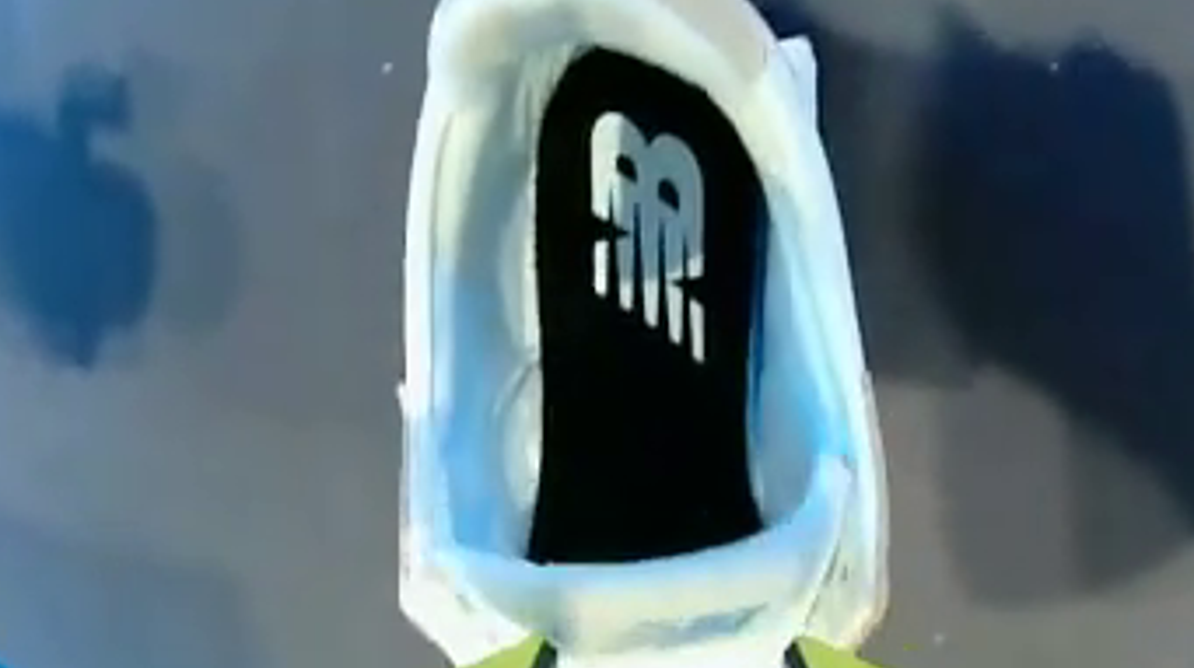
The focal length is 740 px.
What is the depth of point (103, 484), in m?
0.270
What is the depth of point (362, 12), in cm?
21.1
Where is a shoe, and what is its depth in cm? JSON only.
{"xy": [635, 396], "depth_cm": 19.0}
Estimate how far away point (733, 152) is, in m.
0.165
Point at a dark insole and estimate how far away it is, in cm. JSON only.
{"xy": [646, 194], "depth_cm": 17.4}
